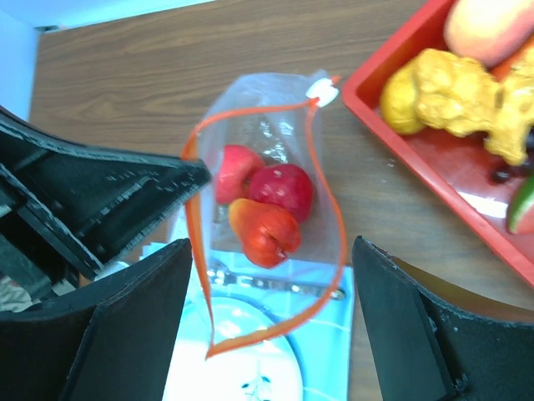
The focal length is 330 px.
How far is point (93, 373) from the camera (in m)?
0.070
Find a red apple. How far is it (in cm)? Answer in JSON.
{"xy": [284, 185], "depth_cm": 34.6}
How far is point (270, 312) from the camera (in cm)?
41.4
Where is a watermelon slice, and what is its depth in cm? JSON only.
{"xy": [520, 217], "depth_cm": 31.0}
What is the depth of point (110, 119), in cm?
54.3
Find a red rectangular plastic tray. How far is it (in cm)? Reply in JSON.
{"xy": [453, 164], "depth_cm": 35.5}
